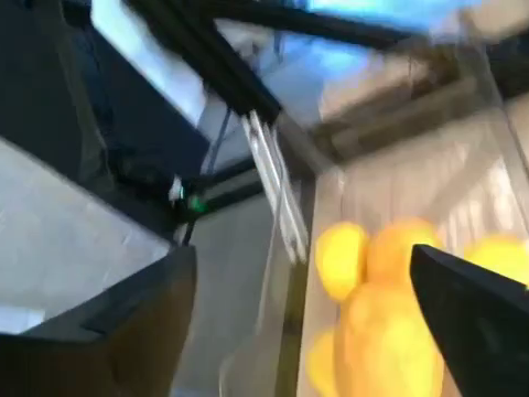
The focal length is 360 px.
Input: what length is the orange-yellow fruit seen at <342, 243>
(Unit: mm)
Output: 60 millimetres
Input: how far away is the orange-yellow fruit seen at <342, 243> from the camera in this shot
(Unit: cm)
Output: 27.8 centimetres
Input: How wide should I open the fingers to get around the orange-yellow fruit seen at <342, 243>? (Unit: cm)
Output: 3.9 centimetres
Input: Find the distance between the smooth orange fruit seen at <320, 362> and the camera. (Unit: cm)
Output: 24.3 centimetres
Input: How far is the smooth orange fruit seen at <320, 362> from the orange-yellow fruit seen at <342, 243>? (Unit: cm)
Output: 8.7 centimetres
